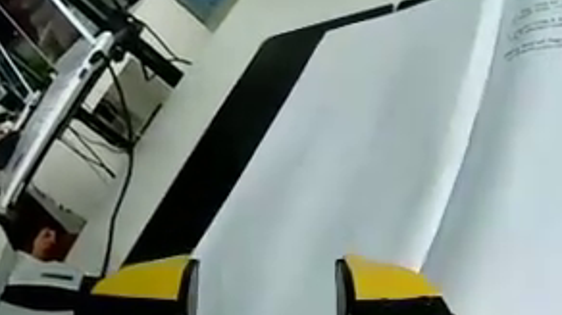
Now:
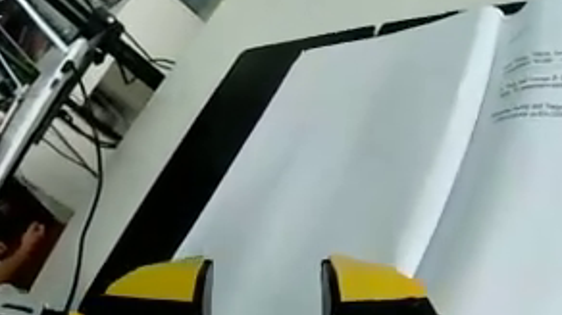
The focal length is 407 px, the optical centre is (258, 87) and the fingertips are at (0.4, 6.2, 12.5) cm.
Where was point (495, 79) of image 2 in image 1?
[503, 35]
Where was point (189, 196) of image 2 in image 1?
[210, 190]
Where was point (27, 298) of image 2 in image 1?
[66, 267]
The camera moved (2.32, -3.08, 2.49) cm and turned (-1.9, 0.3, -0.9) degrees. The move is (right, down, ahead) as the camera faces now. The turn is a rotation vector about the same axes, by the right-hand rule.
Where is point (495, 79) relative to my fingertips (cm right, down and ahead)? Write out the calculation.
In image 1: (503, 35)
Lens distortion: too large to triangulate
Depth ≈ 16.5 cm
Right of the camera ≈ 10.9 cm
Down from the camera ≈ -0.4 cm
Offset = (right, down, depth) - fingertips = (10.9, -0.4, 16.5) - (0.4, 6.2, 12.5) = (10.5, -6.6, 4.0) cm
Between the fingers? no
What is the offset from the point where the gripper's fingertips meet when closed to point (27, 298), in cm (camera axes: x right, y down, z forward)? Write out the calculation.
In image 1: (66, 267)
Lens distortion: too large to triangulate
Depth ≈ 23.2 cm
Right of the camera ≈ -16.8 cm
Down from the camera ≈ 15.5 cm
Offset = (right, down, depth) - fingertips = (-16.8, 15.5, 23.2) - (0.4, 6.2, 12.5) = (-17.2, 9.3, 10.7) cm
Between the fingers? no
